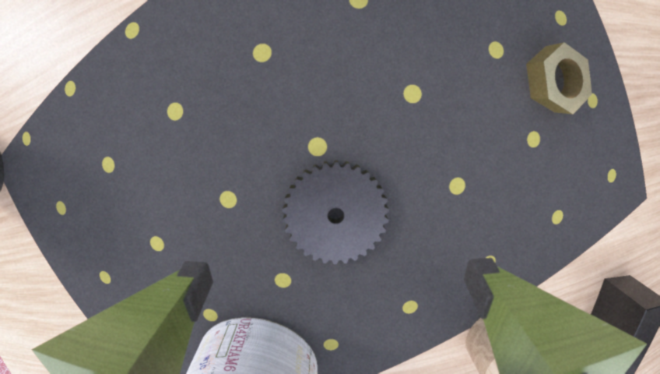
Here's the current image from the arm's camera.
Compute the depth of the block at [630, 310] in camera coordinates. Report lengths in cm. approx. 15 centimetres
How far into the scene is the gear at [328, 195], counting from the camera? Report lengths in cm. approx. 16 centimetres
How long would a straight line from the block at [630, 310] to the nut at [571, 77] be? Report lengths in cm. approx. 16 centimetres
I'd like the distance from the camera to point [335, 132]. Report lengths in cm. approx. 16 centimetres
